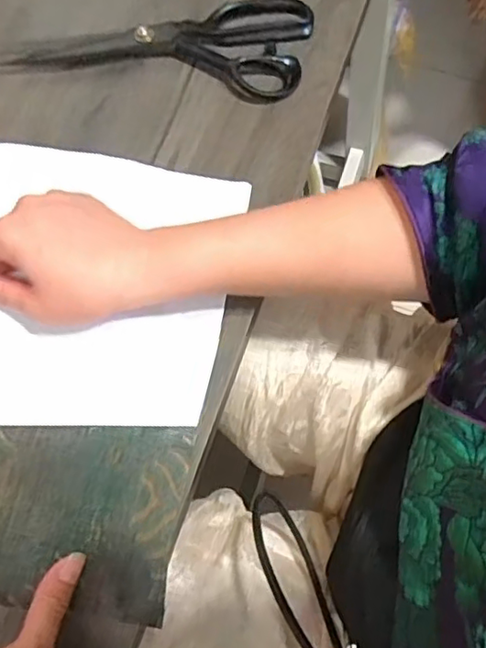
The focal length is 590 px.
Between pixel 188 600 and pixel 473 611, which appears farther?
pixel 188 600

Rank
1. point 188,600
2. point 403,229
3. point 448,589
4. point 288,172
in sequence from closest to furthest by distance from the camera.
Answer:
1. point 448,589
2. point 403,229
3. point 188,600
4. point 288,172

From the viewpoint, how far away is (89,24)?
0.541 meters

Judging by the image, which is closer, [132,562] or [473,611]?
[473,611]

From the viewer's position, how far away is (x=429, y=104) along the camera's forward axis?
1.362 metres

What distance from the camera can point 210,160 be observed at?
1.601ft

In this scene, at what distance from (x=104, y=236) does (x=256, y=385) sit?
6.79 inches

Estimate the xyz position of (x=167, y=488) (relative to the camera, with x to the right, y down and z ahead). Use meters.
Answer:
(-0.047, 0.107, 0.387)

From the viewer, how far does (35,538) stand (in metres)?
0.388

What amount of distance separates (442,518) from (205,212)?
275 mm

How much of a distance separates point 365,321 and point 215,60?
0.243 metres

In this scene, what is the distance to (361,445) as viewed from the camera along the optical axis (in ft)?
1.539

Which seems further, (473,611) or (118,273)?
(118,273)

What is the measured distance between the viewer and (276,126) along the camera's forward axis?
0.483 meters

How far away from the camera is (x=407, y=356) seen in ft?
1.567

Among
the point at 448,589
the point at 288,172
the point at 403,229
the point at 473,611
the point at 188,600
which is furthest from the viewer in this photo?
the point at 288,172

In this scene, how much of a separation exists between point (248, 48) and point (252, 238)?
21.6 cm

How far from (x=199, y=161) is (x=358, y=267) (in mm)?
182

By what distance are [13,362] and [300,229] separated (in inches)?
8.44

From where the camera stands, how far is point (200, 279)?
0.388 meters

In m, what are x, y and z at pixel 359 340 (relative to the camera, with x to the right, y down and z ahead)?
(0.101, 0.015, 0.494)

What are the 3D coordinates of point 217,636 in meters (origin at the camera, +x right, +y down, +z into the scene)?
(-0.017, 0.222, 0.412)

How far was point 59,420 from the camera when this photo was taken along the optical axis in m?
0.410
